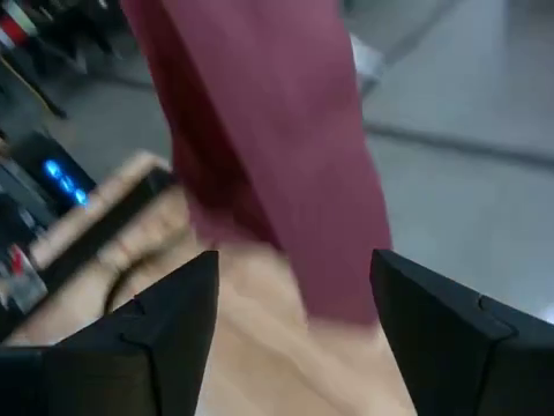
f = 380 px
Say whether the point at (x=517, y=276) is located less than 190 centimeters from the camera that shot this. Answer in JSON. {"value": true}
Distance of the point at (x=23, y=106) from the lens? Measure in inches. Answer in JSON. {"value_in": 142.9}
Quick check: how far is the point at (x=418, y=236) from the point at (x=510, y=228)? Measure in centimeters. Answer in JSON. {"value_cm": 31.1}
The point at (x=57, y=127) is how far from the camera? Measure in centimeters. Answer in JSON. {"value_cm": 351.1}
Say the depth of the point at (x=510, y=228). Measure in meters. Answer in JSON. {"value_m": 1.350}
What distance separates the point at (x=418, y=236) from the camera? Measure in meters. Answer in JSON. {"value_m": 1.453}
